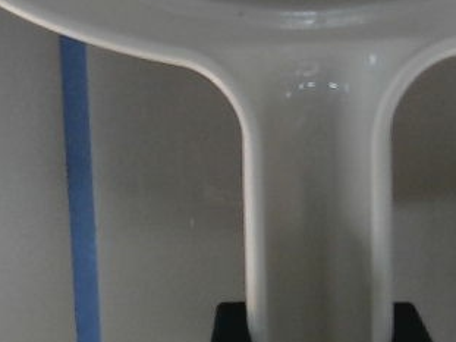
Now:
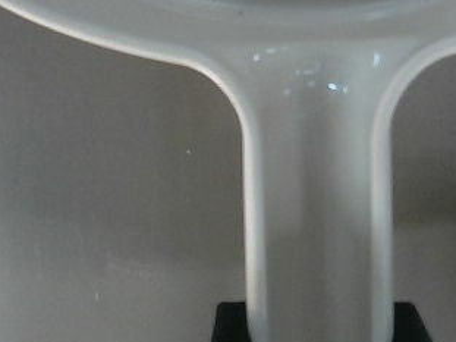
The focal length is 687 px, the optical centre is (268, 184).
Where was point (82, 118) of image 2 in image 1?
hidden
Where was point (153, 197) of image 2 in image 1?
hidden
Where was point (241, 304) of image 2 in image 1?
on the gripper
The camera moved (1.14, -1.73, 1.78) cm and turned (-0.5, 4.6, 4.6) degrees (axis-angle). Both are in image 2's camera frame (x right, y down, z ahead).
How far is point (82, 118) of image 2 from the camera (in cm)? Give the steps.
Same point in image 1: hidden, so can't triangulate
Depth: about 21.8 cm
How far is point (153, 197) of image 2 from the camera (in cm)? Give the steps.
Same point in image 1: hidden, so can't triangulate
Depth: about 22.1 cm
